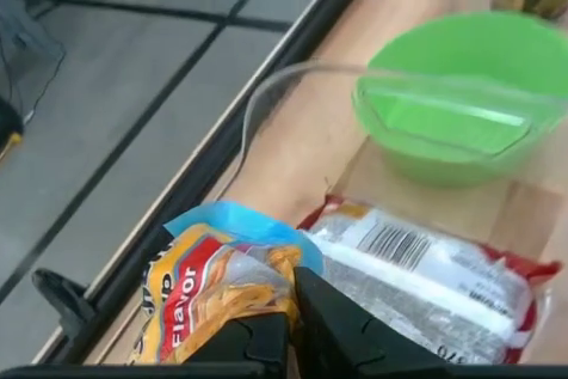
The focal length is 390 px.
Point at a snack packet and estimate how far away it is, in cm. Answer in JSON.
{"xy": [220, 279], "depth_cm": 10.7}
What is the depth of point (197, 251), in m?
0.122
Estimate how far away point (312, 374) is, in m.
0.081
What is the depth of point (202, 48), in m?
2.009
